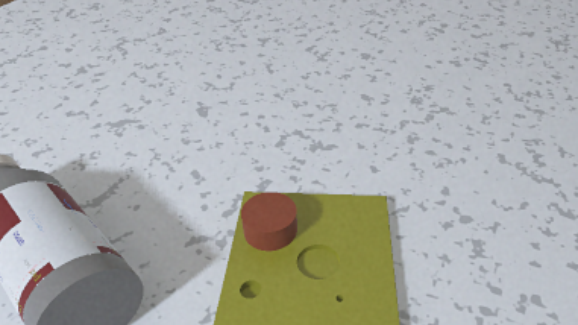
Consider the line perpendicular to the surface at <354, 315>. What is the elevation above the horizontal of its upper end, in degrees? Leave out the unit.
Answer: 90
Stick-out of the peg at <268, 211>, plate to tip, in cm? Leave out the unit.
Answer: 1.9
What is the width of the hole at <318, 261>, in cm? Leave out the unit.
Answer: 2.8
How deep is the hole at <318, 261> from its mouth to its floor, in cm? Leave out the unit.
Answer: 0.5
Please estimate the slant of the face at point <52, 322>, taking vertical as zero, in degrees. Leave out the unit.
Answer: 0
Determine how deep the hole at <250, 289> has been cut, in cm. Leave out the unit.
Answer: 0.6
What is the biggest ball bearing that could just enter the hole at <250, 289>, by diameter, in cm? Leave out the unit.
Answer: 1.3
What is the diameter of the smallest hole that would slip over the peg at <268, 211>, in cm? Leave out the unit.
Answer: 3.7
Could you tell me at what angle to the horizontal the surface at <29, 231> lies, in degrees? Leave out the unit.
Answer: 8
